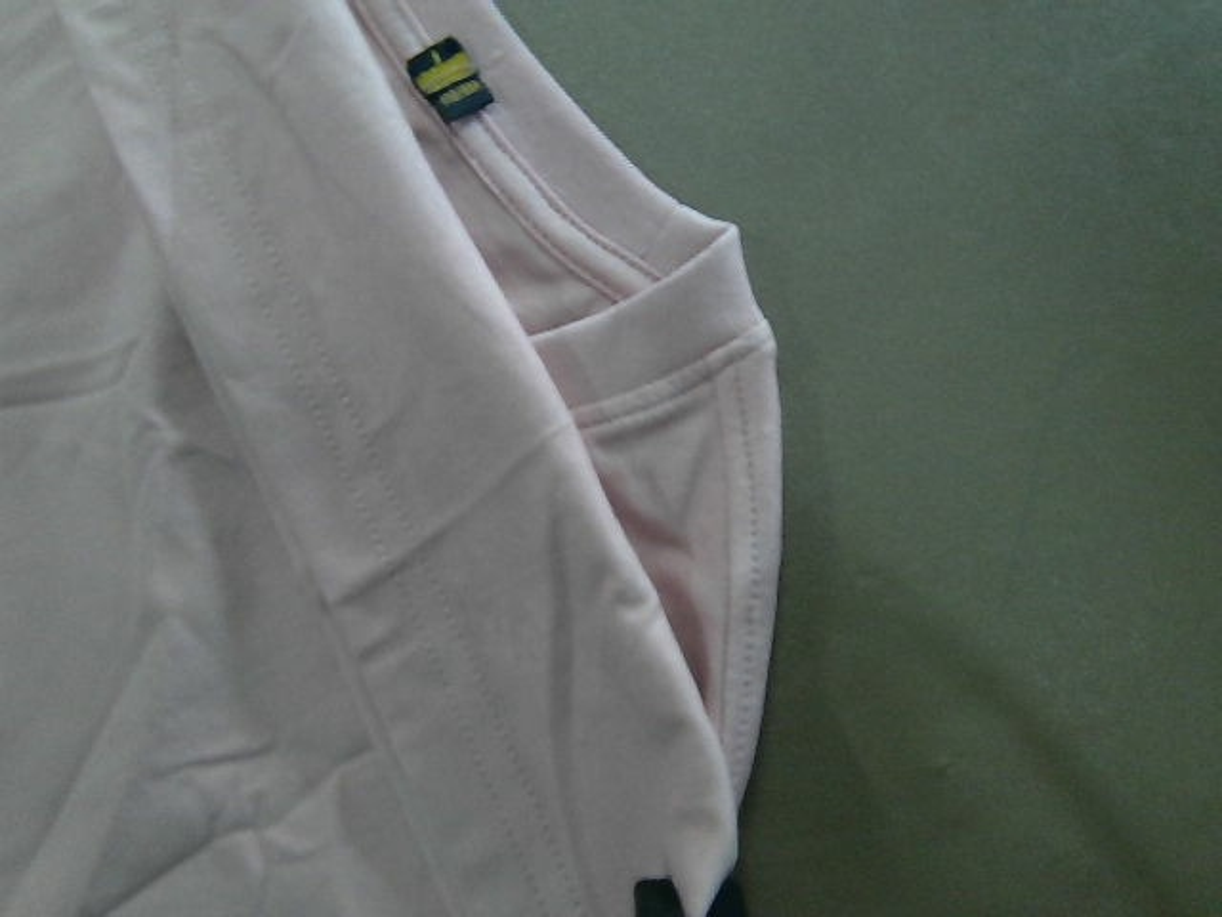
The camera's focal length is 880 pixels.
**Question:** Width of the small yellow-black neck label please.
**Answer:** 12 mm

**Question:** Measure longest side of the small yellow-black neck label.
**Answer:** 17 mm

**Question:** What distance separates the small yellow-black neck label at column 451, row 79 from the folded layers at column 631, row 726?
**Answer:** 132 mm

